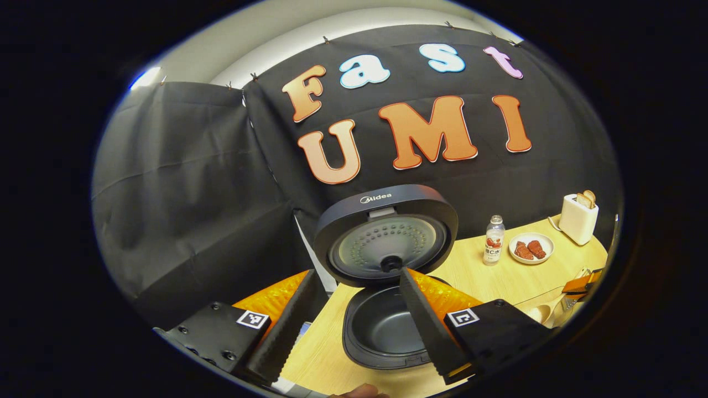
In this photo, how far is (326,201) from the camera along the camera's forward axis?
3.174ft

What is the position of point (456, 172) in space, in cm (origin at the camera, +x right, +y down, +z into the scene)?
(41.9, -14.2, 63.4)

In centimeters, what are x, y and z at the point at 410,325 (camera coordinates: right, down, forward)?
(13.2, 33.3, 30.7)

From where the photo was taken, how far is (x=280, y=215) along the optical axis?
3.107 feet

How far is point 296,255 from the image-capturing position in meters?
1.01

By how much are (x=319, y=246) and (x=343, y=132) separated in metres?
0.67

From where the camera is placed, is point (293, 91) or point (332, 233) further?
point (293, 91)

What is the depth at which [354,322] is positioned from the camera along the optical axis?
0.868 ft

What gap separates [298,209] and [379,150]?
0.64m

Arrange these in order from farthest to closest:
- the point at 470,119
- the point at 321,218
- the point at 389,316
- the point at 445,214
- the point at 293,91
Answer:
1. the point at 293,91
2. the point at 470,119
3. the point at 389,316
4. the point at 321,218
5. the point at 445,214

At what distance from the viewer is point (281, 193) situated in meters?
1.01

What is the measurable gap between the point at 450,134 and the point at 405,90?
284mm

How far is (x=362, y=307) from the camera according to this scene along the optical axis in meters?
0.30

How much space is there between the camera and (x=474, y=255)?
0.54m

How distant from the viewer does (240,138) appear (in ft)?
2.68

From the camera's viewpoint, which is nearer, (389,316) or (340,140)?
(389,316)

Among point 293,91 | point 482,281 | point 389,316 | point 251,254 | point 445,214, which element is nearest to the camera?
point 445,214

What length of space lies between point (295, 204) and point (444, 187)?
0.84 meters

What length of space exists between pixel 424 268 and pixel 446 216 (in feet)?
0.54

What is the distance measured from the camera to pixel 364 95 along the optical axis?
65.5 cm

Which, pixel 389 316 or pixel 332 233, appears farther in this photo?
pixel 389 316

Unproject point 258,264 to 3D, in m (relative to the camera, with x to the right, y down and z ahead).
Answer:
(-0.455, 0.331, 0.695)

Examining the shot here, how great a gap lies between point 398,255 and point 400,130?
0.58 meters
